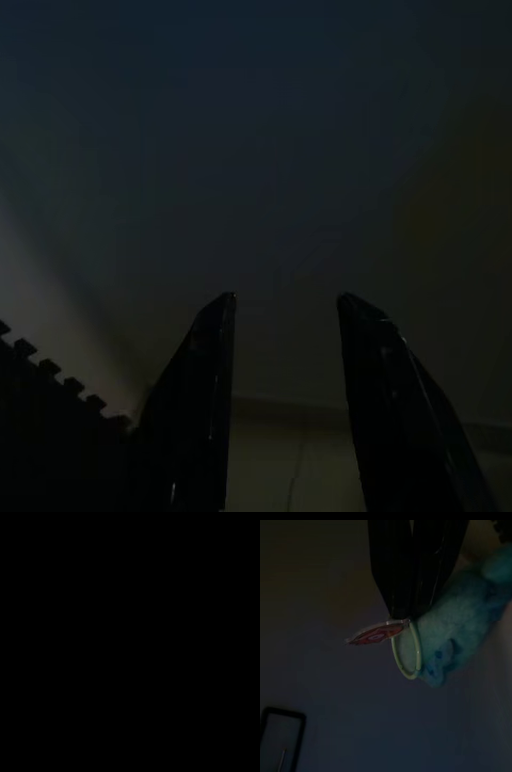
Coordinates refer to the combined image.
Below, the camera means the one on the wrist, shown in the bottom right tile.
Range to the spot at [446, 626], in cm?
Looks like 9.3 cm.

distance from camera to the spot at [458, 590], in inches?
That's 3.5 in.

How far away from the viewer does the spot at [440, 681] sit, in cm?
It's roughly 10.7 cm from the lens.

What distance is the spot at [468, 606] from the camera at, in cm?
About 8.7 cm.

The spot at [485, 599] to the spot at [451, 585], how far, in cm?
Somewhere around 1.5 cm.

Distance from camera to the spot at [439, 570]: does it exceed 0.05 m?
yes

